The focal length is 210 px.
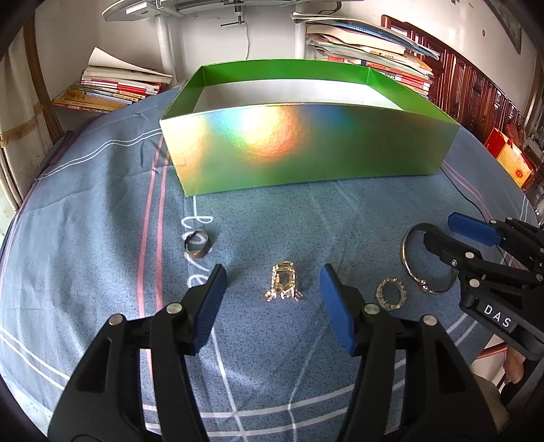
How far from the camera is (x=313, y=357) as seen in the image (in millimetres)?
94

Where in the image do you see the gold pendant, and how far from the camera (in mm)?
(284, 282), 122 mm

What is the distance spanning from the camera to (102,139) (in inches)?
10.17

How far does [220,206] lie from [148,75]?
0.413 m

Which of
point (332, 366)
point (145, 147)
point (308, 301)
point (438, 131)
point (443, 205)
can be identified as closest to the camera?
point (332, 366)

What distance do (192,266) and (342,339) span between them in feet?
0.338

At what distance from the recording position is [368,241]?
14.2 centimetres

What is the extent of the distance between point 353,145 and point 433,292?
0.129 metres

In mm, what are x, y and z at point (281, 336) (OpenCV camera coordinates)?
(6, 68, 103)

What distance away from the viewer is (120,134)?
0.262m

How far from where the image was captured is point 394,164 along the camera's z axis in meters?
0.170

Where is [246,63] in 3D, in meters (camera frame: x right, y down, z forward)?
(-0.036, -0.219, 0.240)

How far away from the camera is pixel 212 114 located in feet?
0.377

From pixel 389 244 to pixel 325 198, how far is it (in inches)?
2.53

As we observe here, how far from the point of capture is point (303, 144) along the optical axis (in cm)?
14.3

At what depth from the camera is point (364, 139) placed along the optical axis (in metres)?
0.145

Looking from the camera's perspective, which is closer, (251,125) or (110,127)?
(251,125)

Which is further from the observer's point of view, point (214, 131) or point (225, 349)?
point (214, 131)
